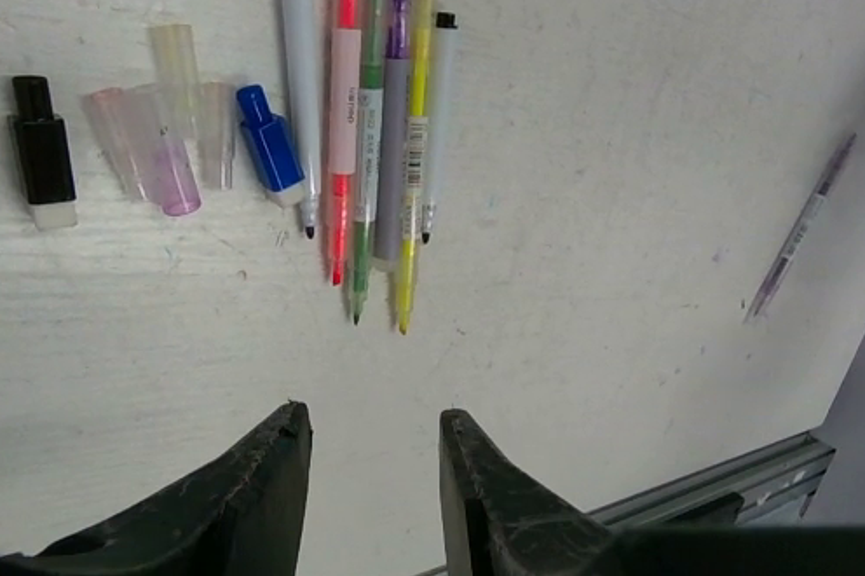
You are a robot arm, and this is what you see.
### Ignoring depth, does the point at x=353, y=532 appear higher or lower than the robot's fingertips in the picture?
The point at x=353, y=532 is lower in the picture.

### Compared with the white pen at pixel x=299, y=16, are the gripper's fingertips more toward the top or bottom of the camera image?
The gripper's fingertips are closer to the bottom edge than the white pen at pixel x=299, y=16.

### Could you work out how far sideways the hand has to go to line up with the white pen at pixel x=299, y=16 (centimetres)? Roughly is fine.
Roughly 3 cm to the left.

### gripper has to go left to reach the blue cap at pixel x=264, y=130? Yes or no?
Yes

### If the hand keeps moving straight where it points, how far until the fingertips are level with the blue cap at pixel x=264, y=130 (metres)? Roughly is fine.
0.11 m.

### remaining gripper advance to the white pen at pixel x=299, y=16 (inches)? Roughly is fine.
Still 5 in.

